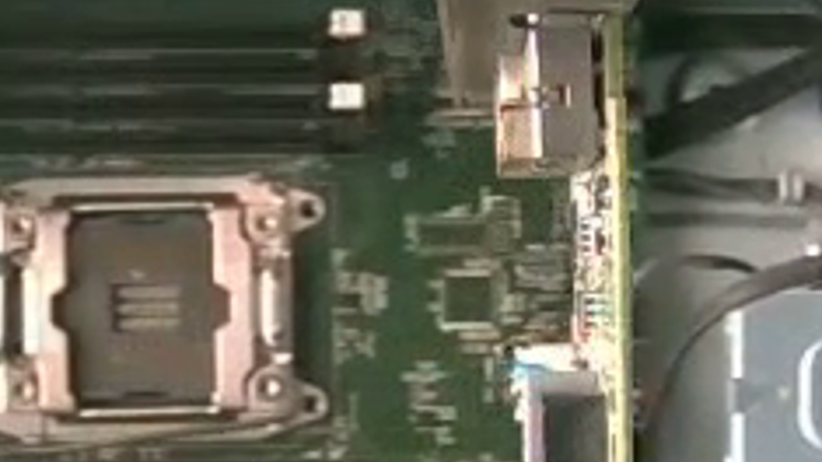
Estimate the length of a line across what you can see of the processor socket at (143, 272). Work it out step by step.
True size: about 7.3 cm
Edge pixels: (142, 180), (147, 435)
Size in the image = sqrt((147 - 142)^2 + (435 - 180)^2) = 255 px
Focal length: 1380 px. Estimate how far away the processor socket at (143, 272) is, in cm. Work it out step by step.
Distance from the camera = focal length * true size / size in the image = 1380 * 7.3 / 255 = 39.5 cm
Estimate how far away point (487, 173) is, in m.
0.40
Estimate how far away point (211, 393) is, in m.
0.39
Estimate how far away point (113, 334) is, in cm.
39.2
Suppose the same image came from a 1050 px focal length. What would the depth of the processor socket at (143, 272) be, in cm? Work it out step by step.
Distance from the camera = focal length * true size / size in the image = 1050 * 7.3 / 255 = 30.1 cm
